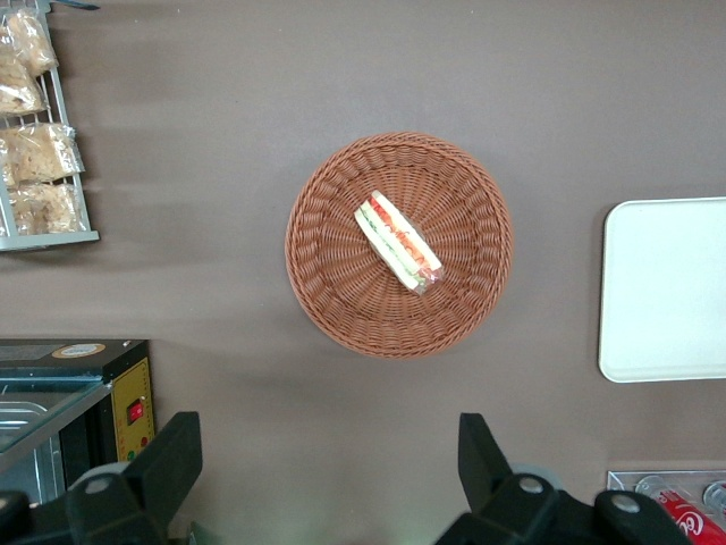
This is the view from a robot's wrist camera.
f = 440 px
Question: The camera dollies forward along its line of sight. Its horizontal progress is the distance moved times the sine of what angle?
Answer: about 8 degrees

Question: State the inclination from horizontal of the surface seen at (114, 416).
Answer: about 85 degrees

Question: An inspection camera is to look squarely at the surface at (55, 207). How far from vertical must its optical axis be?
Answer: about 10 degrees

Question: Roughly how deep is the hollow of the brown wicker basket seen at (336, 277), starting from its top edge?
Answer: about 4.6 centimeters

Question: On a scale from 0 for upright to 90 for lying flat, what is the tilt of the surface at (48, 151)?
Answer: about 84 degrees

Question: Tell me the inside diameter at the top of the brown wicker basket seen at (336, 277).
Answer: about 27.6 centimeters

